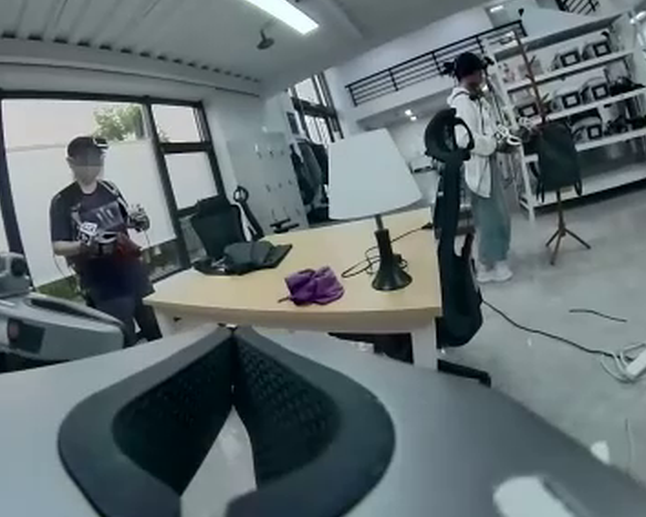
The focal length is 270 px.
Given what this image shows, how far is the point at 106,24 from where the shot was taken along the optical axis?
1.316 meters

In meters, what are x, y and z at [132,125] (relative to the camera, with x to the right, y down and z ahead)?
(-2.106, -1.469, 2.346)

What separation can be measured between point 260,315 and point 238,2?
111.00 inches

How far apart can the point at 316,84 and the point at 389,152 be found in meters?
5.534

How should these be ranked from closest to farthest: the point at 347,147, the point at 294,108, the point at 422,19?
1. the point at 347,147
2. the point at 422,19
3. the point at 294,108

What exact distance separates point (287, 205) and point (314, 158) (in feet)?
4.513

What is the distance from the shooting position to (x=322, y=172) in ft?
15.398

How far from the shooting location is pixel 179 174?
2988 mm

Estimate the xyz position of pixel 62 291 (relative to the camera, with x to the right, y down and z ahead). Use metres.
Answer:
(-2.215, 0.430, 1.769)

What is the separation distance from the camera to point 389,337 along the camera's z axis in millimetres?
1002

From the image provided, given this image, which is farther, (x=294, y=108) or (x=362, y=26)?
(x=294, y=108)

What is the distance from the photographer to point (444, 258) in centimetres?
90.2

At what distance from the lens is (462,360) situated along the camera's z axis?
1438mm

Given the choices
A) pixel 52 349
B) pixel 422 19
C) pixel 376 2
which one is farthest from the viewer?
pixel 422 19

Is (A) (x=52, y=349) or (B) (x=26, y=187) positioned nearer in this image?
(A) (x=52, y=349)

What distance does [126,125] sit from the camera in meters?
2.286

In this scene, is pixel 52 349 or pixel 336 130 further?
pixel 336 130

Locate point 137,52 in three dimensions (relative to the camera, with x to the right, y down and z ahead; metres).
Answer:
(-1.835, -2.141, 1.898)

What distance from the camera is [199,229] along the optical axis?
2369 millimetres

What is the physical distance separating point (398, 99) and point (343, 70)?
141.5cm

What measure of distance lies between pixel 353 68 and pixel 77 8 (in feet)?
17.553

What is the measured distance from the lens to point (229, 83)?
3.298m

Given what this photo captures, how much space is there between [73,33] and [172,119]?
169.5cm
